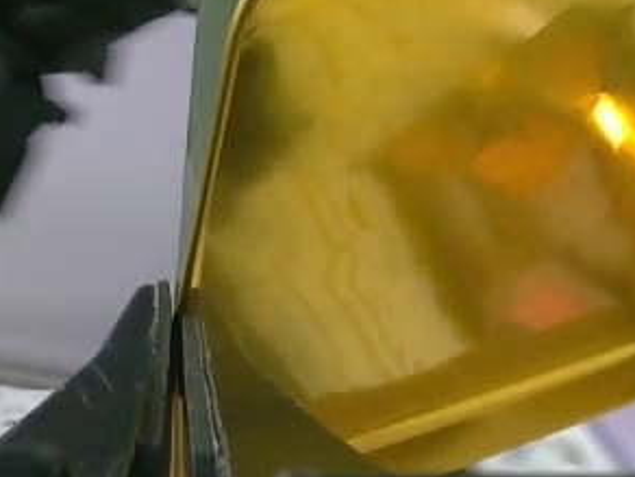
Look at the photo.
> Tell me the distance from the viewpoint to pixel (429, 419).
approximately 20.7cm
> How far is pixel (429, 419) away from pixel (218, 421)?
approximately 12.8cm
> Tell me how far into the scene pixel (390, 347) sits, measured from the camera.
approximately 18.2cm
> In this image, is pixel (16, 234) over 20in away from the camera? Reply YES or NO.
YES
